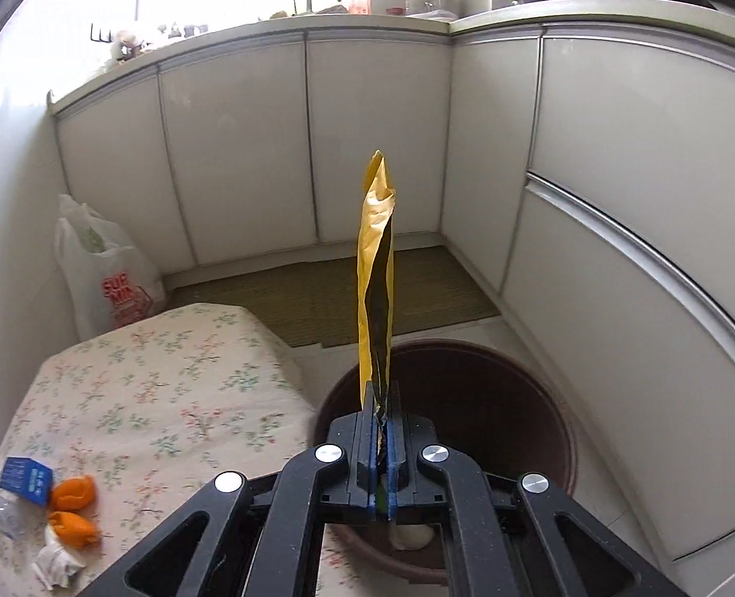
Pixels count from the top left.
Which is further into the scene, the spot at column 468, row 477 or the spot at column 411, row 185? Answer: spot at column 411, row 185
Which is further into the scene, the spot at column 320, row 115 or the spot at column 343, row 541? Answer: spot at column 320, row 115
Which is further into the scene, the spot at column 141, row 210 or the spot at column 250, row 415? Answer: spot at column 141, row 210
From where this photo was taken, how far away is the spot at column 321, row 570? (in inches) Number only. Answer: 7
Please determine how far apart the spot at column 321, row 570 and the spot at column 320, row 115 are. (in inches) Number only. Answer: 36
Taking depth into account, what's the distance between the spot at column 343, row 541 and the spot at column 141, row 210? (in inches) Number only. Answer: 39
